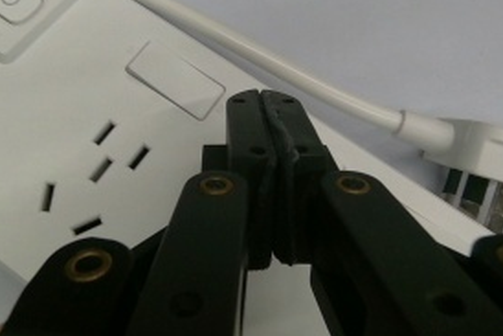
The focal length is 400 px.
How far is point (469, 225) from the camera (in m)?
0.121
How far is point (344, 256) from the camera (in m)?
0.064
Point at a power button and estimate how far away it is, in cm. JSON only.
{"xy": [12, 0], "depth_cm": 12.5}
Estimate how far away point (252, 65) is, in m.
0.158
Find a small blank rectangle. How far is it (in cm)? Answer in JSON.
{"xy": [175, 79], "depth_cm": 12.5}
